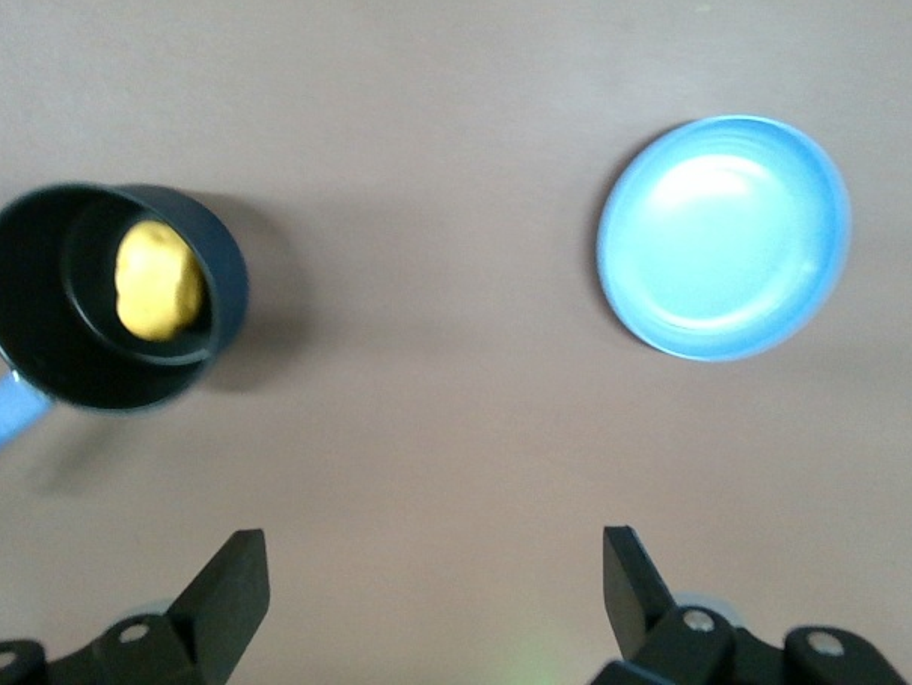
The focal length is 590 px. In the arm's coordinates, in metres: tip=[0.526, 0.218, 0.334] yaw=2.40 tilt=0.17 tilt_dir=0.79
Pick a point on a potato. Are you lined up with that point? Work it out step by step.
Potato: pixel (156, 281)
Spot straight below the gripper: (459, 282)
Error right in the image: about -0.232 m
Error up in the image: about 0.014 m
Image right, in the arm's axes = (cos(yaw), sin(yaw)) = (cos(2.40), sin(2.40)) = (-0.737, 0.675)
Image up, in the arm's axes = (-sin(yaw), cos(yaw)) = (-0.675, -0.737)
Move = error right * image right + error up * image up = -0.232 * (-0.737, 0.675) + 0.014 * (-0.675, -0.737) = (0.162, -0.167) m
Goal = tip + move = (0.526, 0.218) + (0.162, -0.167) = (0.688, 0.051) m
Distance to move = sqrt(0.162^2 + (-0.167)^2) = 0.233 m
Lined up (within 0.02 m)? 0.233 >= 0.02, so no
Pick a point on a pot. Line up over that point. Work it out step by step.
Pot: pixel (33, 368)
Spot straight below the gripper: (459, 282)
Error right in the image: about -0.315 m
Error up in the image: about -0.044 m
Image right, in the arm's axes = (cos(yaw), sin(yaw)) = (cos(2.40), sin(2.40)) = (-0.737, 0.675)
Image up, in the arm's axes = (-sin(yaw), cos(yaw)) = (-0.675, -0.737)
Move = error right * image right + error up * image up = -0.315 * (-0.737, 0.675) + (-0.044) * (-0.675, -0.737) = (0.262, -0.180) m
Goal = tip + move = (0.526, 0.218) + (0.262, -0.180) = (0.788, 0.038) m
Distance to move = sqrt(0.262^2 + (-0.180)^2) = 0.318 m
Lined up before the move (within 0.02 m)? 0.318 >= 0.02, so no
